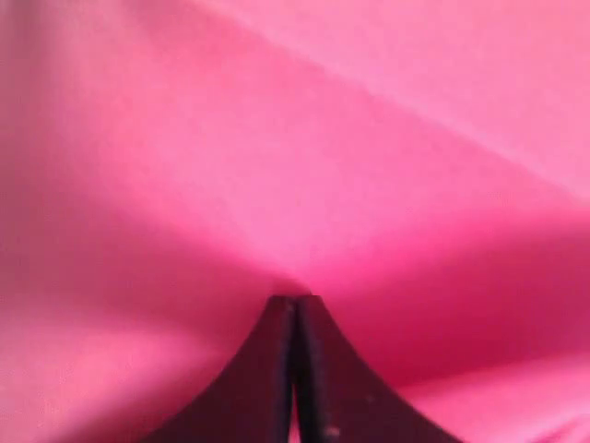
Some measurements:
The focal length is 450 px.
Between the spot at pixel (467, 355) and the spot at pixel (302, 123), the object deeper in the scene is the spot at pixel (467, 355).
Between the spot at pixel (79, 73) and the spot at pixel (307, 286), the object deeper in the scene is the spot at pixel (307, 286).
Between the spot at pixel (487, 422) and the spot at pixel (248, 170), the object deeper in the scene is the spot at pixel (487, 422).
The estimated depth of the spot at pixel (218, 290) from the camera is 0.115 metres.
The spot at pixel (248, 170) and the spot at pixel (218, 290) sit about 0.033 metres from each other.
